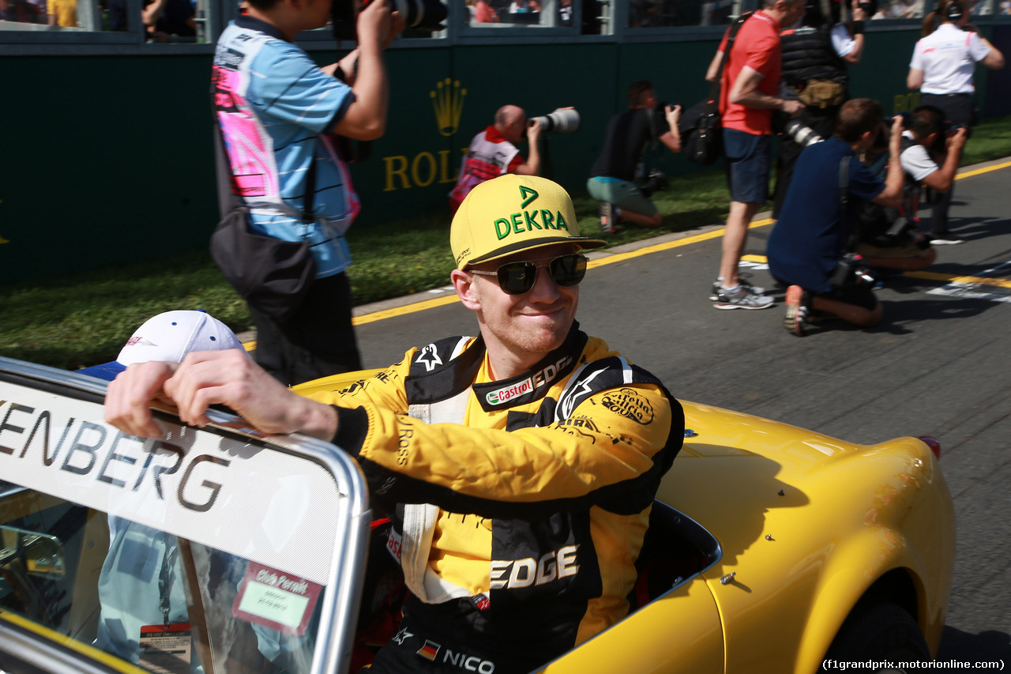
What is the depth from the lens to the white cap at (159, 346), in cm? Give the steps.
Edges: (76, 372), (237, 336)
True size across the view ≈ 38.9 cm
Apparent size = √((237 - 76)² + (372 - 336)²) = 165 px
Focal length ≈ 970 px
Distance = focal length × true size / apparent size = 970 × 38.9 / 165 = 228.7 cm
